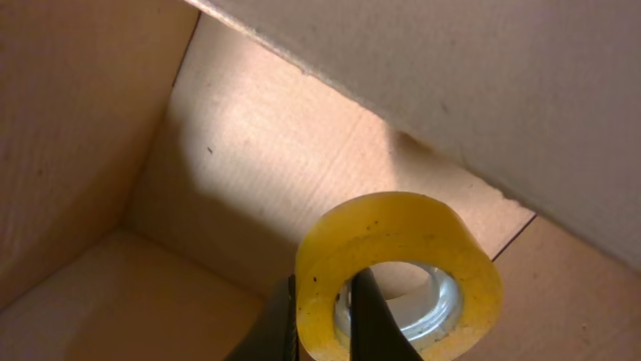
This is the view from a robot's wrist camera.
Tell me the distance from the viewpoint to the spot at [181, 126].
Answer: 6.3 inches.
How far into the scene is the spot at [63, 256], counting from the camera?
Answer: 5.5 inches.
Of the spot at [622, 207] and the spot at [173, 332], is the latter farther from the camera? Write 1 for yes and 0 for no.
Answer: 1
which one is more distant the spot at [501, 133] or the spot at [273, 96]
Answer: The spot at [273, 96].
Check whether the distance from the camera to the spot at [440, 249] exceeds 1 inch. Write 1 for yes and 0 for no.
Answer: 1
